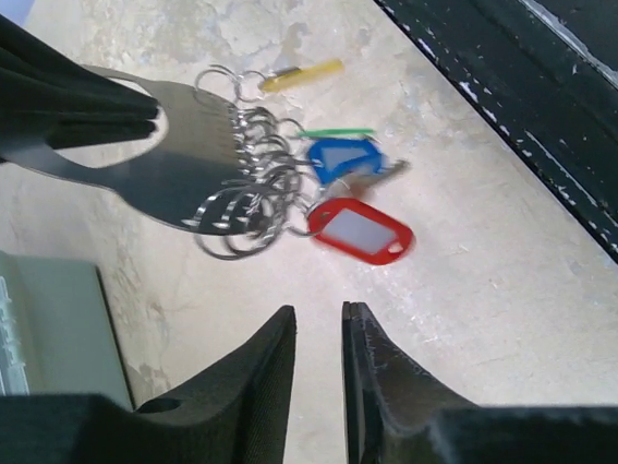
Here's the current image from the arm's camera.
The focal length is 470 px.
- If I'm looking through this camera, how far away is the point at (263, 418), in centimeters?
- ~9.4 centimeters
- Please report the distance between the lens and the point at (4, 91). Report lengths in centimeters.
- ~14.1 centimeters
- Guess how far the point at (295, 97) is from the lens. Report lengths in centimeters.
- ~39.0 centimeters
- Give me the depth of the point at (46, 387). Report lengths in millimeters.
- ~439 millimeters
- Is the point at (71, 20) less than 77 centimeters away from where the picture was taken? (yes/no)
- Yes
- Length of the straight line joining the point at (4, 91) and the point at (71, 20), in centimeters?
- ~55.0 centimeters
